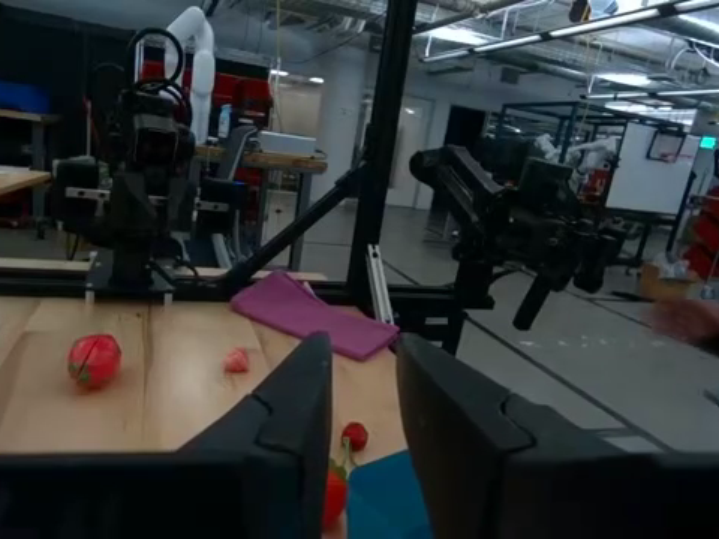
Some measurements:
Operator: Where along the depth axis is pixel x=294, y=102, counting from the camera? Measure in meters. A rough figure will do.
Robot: 5.05 m.
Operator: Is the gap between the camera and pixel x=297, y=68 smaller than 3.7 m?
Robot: No.
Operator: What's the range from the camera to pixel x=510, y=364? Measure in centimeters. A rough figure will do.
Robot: 296 cm.
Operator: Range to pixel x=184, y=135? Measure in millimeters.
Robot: 520 mm.
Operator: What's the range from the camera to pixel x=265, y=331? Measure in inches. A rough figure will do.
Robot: 26 in.
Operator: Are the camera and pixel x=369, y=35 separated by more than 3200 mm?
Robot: Yes.
